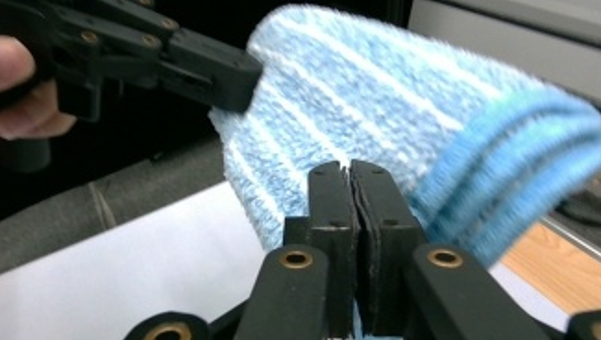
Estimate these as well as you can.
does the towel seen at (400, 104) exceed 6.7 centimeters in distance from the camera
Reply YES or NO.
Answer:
YES.
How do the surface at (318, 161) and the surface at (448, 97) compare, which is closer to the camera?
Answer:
The surface at (448, 97).
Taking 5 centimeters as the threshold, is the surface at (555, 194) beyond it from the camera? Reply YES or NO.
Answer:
YES.
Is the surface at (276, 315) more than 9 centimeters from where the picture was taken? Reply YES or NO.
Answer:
NO.
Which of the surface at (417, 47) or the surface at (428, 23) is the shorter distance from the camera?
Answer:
The surface at (417, 47).
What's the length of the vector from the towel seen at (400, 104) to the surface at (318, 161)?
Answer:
Roughly 3.6 centimeters.
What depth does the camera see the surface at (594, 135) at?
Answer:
Roughly 10.7 centimeters.
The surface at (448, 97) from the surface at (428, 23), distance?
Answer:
Roughly 168.9 centimeters.
